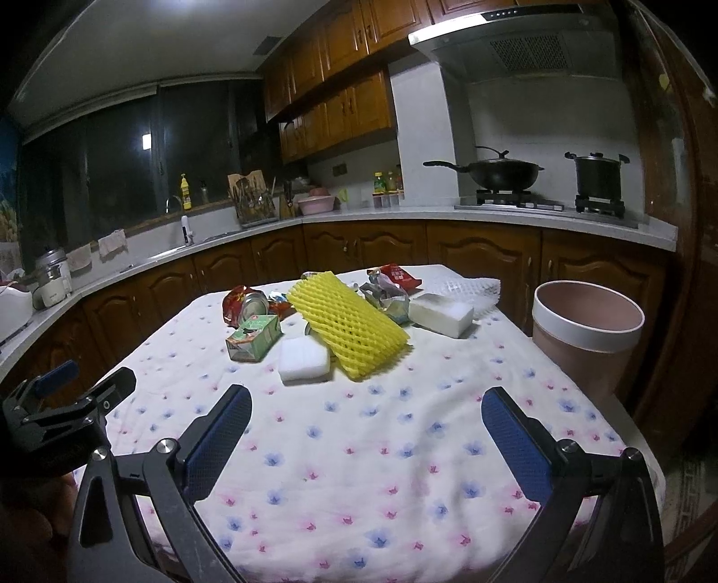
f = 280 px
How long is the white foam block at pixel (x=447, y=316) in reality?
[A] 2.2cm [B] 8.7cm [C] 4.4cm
B

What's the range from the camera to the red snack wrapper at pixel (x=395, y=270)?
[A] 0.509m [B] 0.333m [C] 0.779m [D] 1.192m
A

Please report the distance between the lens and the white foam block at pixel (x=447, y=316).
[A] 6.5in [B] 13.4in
B

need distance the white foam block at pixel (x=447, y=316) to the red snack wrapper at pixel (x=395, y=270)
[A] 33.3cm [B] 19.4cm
B

